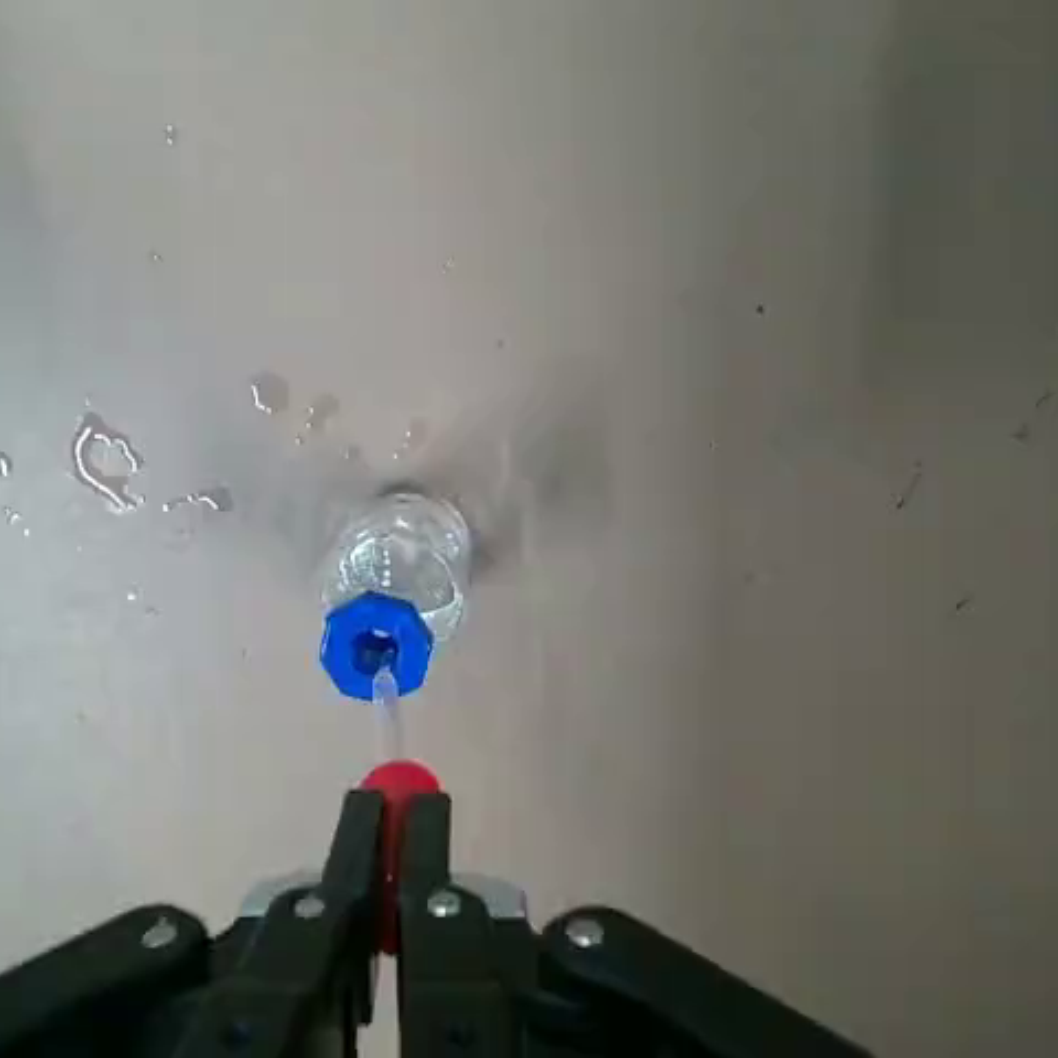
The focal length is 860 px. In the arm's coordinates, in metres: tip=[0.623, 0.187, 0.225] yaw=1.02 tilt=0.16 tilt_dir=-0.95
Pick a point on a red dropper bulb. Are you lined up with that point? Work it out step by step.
Red dropper bulb: at (393, 779)
Going straight down, the gripper lands at: (453, 568)
Gap right in the picture ≈ -0.002 m
Gap up in the picture ≈ 0.008 m, after correcting for the viewing angle (in raw pixels, the point is below the landing spot)
Picture right, in the arm's axes = (cos(yaw), sin(yaw)) = (cos(1.02), sin(1.02)) = (0.523, 0.852)
Picture up, in the arm's axes = (-sin(yaw), cos(yaw)) = (-0.852, 0.523)
Move = gap right * picture right + gap up * picture up = -0.002 * (0.523, 0.852) + 0.008 * (-0.852, 0.523) = (-0.008, 0.002) m
Target = tip + move = (0.623, 0.187) + (-0.008, 0.002) = (0.615, 0.189) m
Length of the move = sqrt((-0.008)^2 + 0.002^2) = 0.008 m
Lined up (within 0.02 m)? 0.008 < 0.02, so yes
